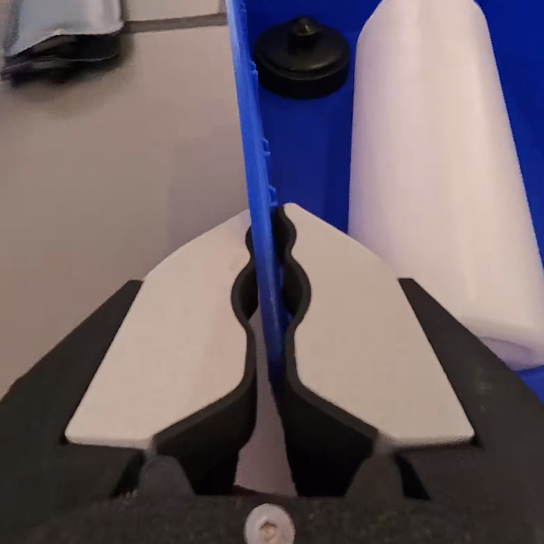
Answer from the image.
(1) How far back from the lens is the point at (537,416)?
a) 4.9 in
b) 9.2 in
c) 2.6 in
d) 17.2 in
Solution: c
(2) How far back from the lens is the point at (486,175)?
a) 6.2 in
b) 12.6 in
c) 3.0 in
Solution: a
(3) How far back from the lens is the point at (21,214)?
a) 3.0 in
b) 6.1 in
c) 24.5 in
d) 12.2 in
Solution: d
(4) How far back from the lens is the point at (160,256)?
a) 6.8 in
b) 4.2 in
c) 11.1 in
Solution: c
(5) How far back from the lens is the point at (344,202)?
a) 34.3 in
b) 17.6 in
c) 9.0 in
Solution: c
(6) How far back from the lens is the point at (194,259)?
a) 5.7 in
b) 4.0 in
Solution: b
